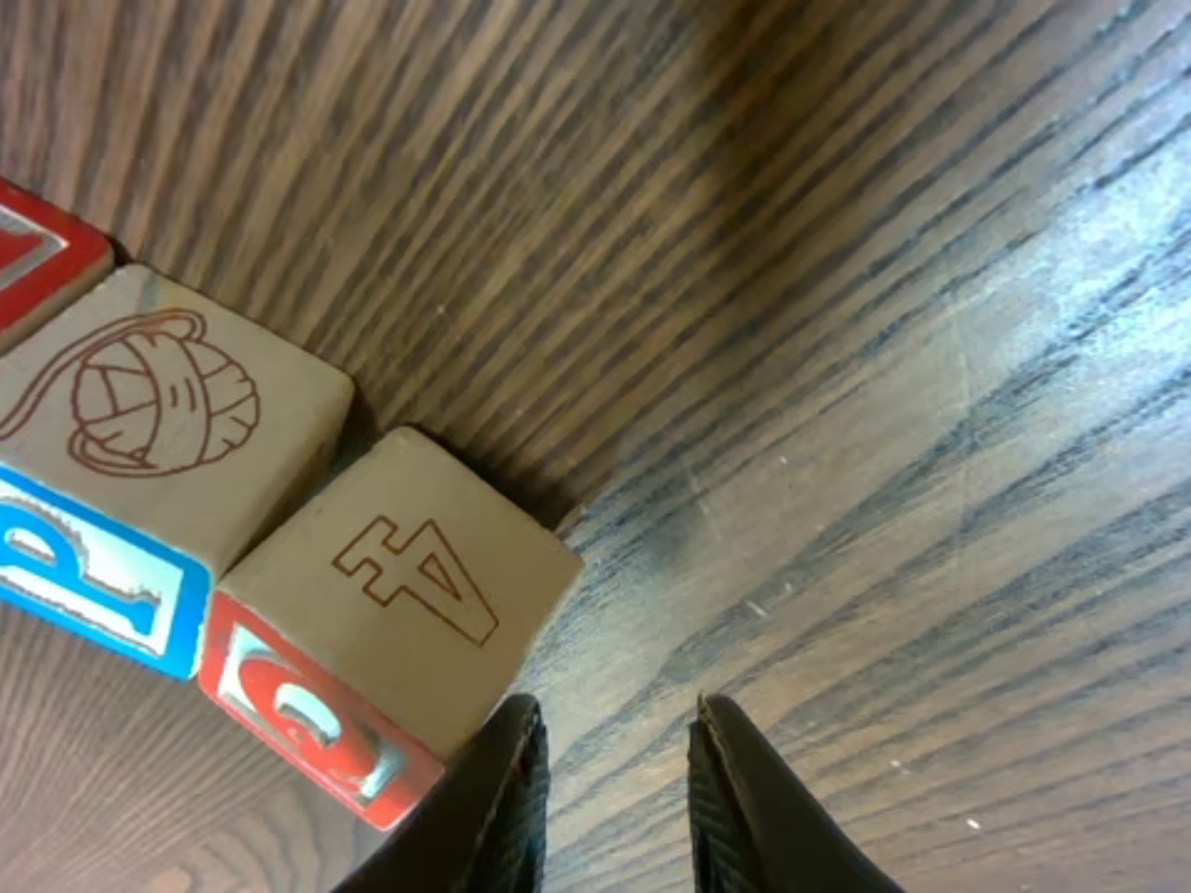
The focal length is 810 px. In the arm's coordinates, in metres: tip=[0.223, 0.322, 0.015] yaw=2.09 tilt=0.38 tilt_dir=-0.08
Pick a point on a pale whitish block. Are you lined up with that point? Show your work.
Pale whitish block: at (132, 445)
Going straight down, the gripper lands at: (649, 586)
Error right in the image ≈ -0.049 m
Error up in the image ≈ 0.036 m
Image right, in the arm's axes = (cos(yaw), sin(yaw)) = (cos(2.09), sin(2.09)) = (-0.496, 0.868)
Image up, in the arm's axes = (-sin(yaw), cos(yaw)) = (-0.868, -0.496)
Move = error right × image right + error up × image up = -0.049 × (-0.496, 0.868) + 0.036 × (-0.868, -0.496) = (-0.007, -0.060) m
Target = tip + move = (0.223, 0.322) + (-0.007, -0.060) = (0.216, 0.262) m
Distance to move = √((-0.007)² + (-0.060)²) = 0.060 m
Lined up (within 0.02 m)? 0.060 ≥ 0.02, so no
